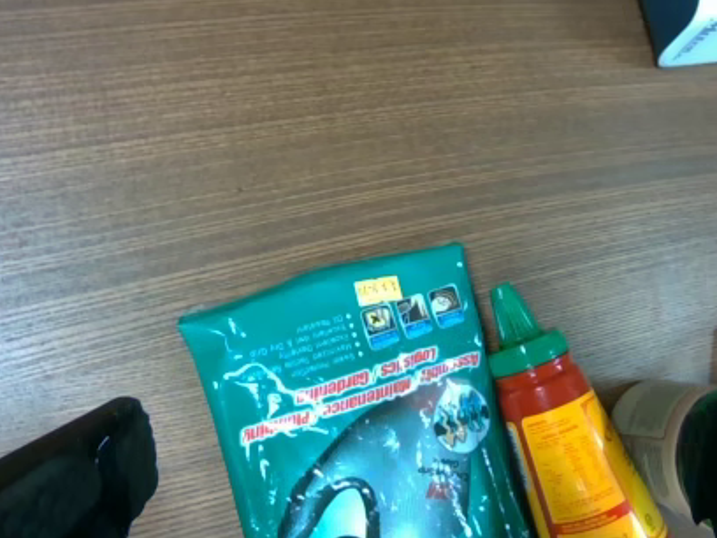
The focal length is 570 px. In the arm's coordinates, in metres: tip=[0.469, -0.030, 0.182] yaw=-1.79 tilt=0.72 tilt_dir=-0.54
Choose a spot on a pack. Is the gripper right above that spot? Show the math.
Pack: pixel (341, 363)
Where the gripper would land: (321, 379)
Gap right in the picture ≈ 0.009 m
Gap up in the picture ≈ 0.007 m
Picture right, in the arm's axes = (cos(yaw), sin(yaw)) = (cos(-1.79), sin(-1.79)) = (-0.217, -0.976)
Picture up, in the arm's axes = (-sin(yaw), cos(yaw)) = (0.976, -0.217)
Move = gap right × picture right + gap up × picture up = 0.009 × (-0.217, -0.976) + 0.007 × (0.976, -0.217) = (0.005, -0.010) m
Goal = tip + move = (0.469, -0.030) + (0.005, -0.010) = (0.474, -0.040) m
Distance to move = √(0.005² + (-0.010)²) = 0.011 m
Lined up (within 0.02 m)? 0.011 < 0.02, so yes
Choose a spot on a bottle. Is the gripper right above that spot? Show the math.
Bottle: pixel (587, 491)
Where the gripper would land: (321, 379)
Gap right in the picture ≈ 0.118 m
Gap up in the picture ≈ -0.047 m
Picture right, in the arm's axes = (cos(yaw), sin(yaw)) = (cos(-1.79), sin(-1.79)) = (-0.217, -0.976)
Picture up, in the arm's axes = (-sin(yaw), cos(yaw)) = (0.976, -0.217)
Move = gap right × picture right + gap up × picture up = 0.118 × (-0.217, -0.976) + (-0.047) × (0.976, -0.217) = (-0.071, -0.105) m
Goal = tip + move = (0.469, -0.030) + (-0.071, -0.105) = (0.398, -0.135) m
Distance to move = √((-0.071)² + (-0.105)²) = 0.127 m
Lined up (within 0.02 m)? 0.127 ≥ 0.02, so no
